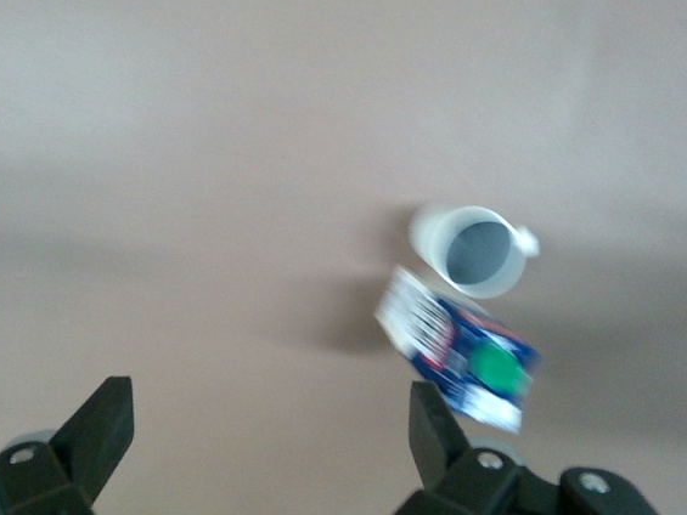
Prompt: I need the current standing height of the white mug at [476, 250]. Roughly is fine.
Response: Roughly 10 cm

